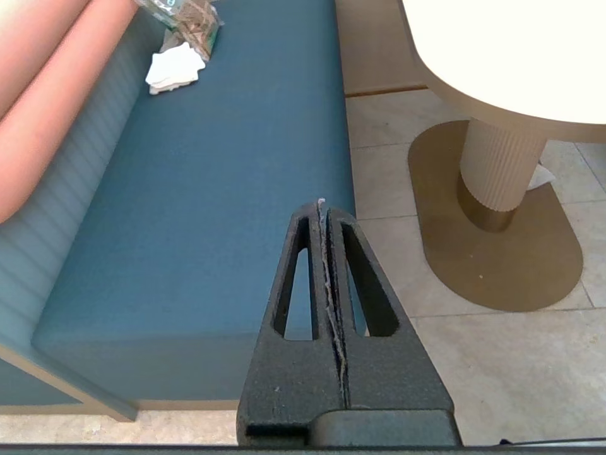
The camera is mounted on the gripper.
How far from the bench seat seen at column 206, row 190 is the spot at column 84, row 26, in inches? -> 15.8 inches.
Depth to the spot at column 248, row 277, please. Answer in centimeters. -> 66.5 centimeters.
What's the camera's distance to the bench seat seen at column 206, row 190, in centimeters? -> 79.6 centimeters.
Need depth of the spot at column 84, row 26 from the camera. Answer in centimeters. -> 78.4 centimeters.
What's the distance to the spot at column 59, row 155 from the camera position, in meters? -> 0.774 meters.
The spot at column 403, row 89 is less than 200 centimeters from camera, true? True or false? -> True.
